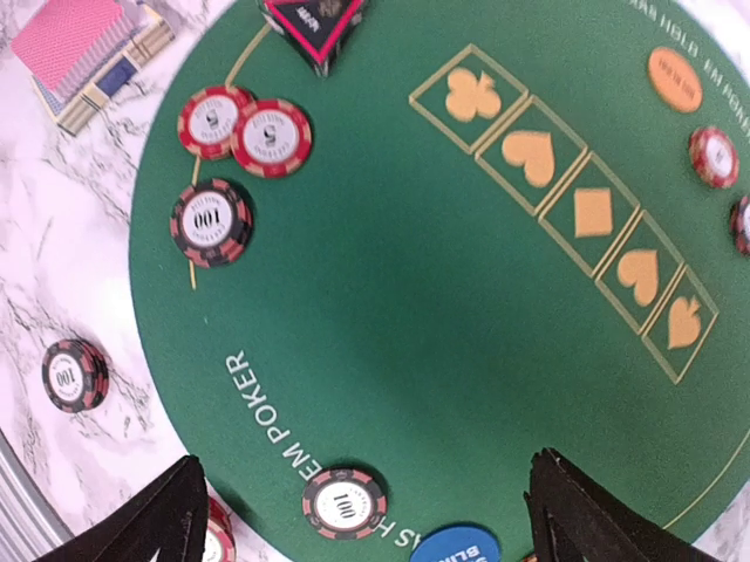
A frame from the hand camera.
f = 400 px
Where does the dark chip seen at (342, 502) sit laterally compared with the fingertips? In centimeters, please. 1.2 centimeters to the left
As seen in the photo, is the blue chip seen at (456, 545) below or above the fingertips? Below
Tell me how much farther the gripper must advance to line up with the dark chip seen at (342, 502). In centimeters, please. Around 4.6 centimeters
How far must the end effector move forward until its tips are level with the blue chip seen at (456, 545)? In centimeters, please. Around 3.3 centimeters
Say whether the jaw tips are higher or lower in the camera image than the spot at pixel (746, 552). Higher
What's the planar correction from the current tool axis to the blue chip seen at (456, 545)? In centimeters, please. 4.5 centimeters to the right and 11.0 centimeters down
